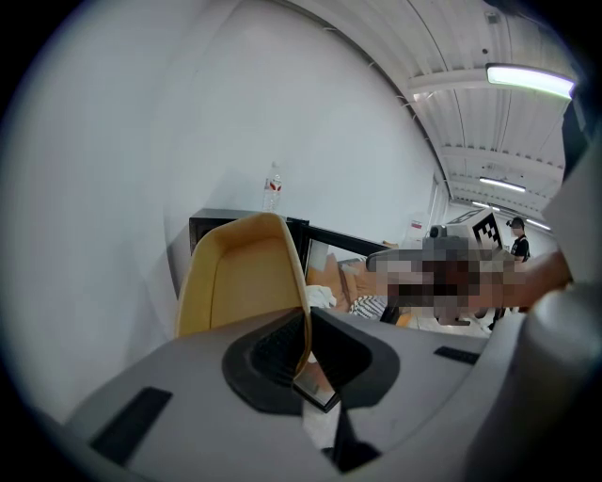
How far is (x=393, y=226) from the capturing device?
172.4cm

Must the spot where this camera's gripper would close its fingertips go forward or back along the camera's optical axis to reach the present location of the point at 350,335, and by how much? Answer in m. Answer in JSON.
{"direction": "back", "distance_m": 0.047}

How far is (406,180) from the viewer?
1651 millimetres

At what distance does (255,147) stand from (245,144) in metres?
0.053

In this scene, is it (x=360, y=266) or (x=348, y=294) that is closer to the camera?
(x=348, y=294)

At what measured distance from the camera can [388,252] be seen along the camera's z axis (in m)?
0.174

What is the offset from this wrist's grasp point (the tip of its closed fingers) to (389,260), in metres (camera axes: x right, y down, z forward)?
(0.100, -0.028, 0.050)

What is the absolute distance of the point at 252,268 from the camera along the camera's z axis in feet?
0.521

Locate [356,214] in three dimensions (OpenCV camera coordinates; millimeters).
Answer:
(493, -233, 1245)

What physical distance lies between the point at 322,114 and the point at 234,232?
109.0 centimetres

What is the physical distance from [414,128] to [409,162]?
0.656 m

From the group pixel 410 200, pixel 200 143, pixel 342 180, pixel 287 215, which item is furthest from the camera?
pixel 410 200

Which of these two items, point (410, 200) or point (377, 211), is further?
point (410, 200)

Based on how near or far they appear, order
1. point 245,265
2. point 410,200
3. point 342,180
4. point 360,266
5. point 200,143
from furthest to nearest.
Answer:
point 410,200
point 360,266
point 342,180
point 200,143
point 245,265

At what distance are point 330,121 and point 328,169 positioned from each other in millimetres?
368

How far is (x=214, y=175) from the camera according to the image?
0.611 meters

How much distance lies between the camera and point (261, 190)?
762mm

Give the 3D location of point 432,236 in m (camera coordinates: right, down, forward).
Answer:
(0.204, -0.004, 0.179)

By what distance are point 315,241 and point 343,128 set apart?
1.005 metres

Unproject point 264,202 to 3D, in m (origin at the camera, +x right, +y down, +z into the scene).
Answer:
(-0.160, -0.154, 0.571)

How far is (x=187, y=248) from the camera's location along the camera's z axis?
621 millimetres

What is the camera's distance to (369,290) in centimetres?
118.0

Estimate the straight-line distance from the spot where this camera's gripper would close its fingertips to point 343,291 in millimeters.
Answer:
1069

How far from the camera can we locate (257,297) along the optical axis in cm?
14.2

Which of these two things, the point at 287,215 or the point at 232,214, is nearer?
the point at 232,214

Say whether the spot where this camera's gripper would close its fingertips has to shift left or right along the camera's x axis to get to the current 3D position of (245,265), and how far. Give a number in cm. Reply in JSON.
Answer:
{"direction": "left", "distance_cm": 7.7}

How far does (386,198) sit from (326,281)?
1.179 meters
